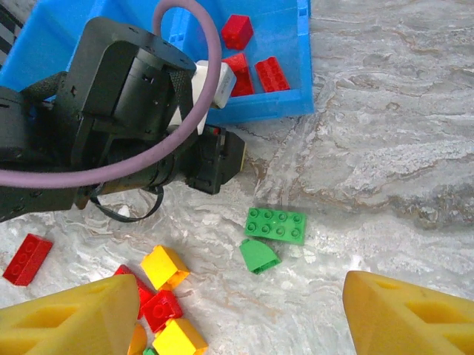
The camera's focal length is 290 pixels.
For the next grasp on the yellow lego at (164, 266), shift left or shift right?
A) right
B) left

B)

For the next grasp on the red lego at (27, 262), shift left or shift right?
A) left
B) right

A)

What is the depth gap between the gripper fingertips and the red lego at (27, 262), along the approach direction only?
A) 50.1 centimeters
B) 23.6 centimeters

B)

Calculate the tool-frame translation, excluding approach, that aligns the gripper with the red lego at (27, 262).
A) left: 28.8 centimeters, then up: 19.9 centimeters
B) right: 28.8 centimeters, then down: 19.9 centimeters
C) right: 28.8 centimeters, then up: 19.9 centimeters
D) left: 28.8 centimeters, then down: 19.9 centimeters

D)

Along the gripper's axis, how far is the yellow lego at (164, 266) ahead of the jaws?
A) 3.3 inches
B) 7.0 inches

B)

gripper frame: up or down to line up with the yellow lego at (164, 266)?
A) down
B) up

A)

